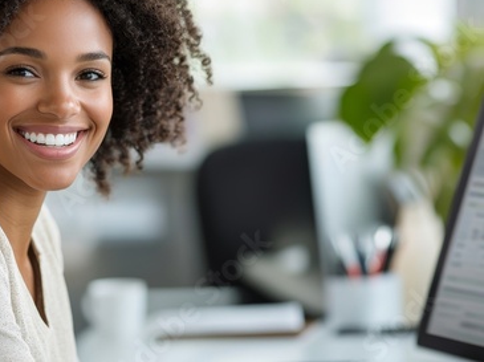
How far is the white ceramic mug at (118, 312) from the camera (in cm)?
277.1
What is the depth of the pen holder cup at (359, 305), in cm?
274.6
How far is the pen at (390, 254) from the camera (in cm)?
277.1
